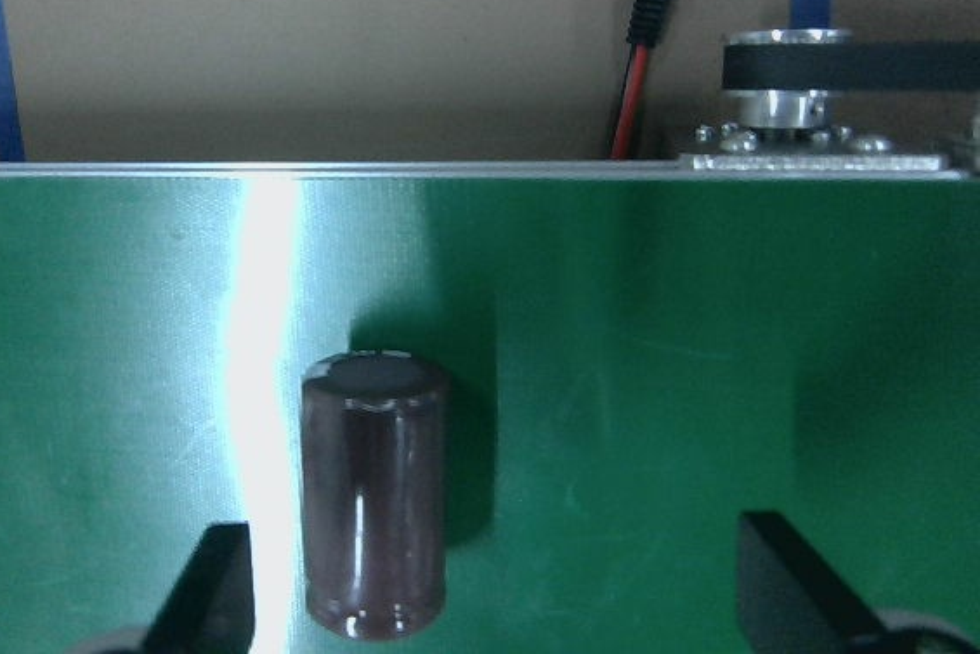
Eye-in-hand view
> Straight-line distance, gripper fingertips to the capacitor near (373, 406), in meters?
Approximately 0.035 m.
